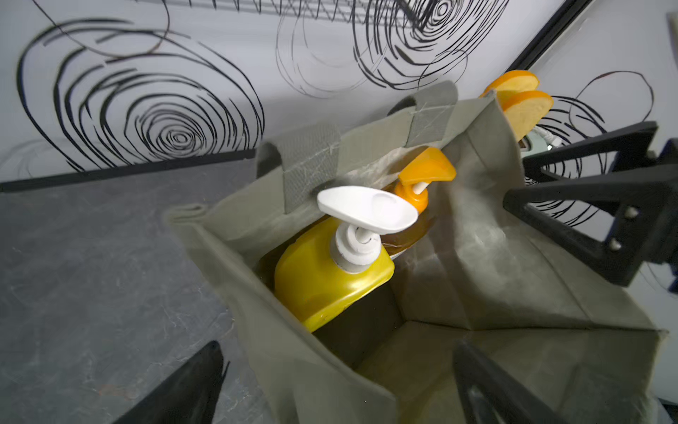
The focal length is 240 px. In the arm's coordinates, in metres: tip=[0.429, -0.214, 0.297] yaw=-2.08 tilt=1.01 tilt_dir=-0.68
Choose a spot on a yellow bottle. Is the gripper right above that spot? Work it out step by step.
Yellow bottle: at (335, 264)
Going straight down, the gripper lands at: (333, 349)
Offset right in the picture ≈ 0.016 m
Offset up in the picture ≈ 0.055 m
Picture right, in the arm's axes = (cos(yaw), sin(yaw)) = (cos(-2.08), sin(-2.08)) = (-0.487, -0.873)
Picture up, in the arm's axes = (-sin(yaw), cos(yaw)) = (0.873, -0.487)
Move = offset right × picture right + offset up × picture up = 0.016 × (-0.487, -0.873) + 0.055 × (0.873, -0.487) = (0.040, -0.041) m
Goal = tip + move = (0.429, -0.214) + (0.040, -0.041) = (0.469, -0.255) m
Length of the move = √(0.040² + (-0.041)²) = 0.057 m
Lined up (within 0.02 m)? 0.057 ≥ 0.02, so no
